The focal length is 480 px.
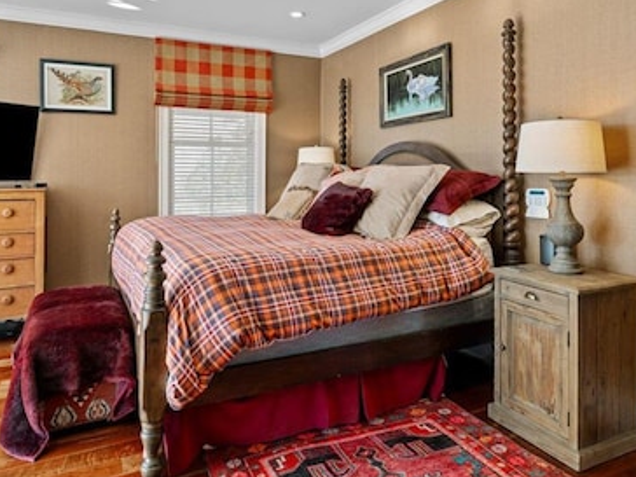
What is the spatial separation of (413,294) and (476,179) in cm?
97

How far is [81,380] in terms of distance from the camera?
85.4 inches

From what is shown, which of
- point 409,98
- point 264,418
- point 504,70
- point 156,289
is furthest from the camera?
point 409,98

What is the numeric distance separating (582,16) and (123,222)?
3.75 meters

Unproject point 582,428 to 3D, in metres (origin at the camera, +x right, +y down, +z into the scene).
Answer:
(1.08, 0.78, 2.14)

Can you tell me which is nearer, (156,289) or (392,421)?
(156,289)

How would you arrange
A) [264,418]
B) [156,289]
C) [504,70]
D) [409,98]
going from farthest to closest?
[409,98], [504,70], [264,418], [156,289]

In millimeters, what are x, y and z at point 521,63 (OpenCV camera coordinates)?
(1208, -1056, 2865)

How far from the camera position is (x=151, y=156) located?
4273 millimetres

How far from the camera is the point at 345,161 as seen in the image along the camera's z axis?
184 inches

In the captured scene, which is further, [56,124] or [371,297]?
[56,124]

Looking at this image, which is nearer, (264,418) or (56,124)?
(264,418)

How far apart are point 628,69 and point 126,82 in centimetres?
371

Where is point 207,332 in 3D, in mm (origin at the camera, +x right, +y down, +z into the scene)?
(-446, 366, 1902)

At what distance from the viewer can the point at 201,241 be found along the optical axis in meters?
2.50

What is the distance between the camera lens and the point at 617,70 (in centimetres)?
239

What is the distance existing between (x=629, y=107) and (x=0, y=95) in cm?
435

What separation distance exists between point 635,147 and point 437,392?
1574 mm

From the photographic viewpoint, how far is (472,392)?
2.86 m

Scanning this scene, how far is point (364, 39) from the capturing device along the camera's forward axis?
428cm

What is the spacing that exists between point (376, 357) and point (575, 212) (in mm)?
1330

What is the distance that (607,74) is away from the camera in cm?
244

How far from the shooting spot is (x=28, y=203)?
336cm
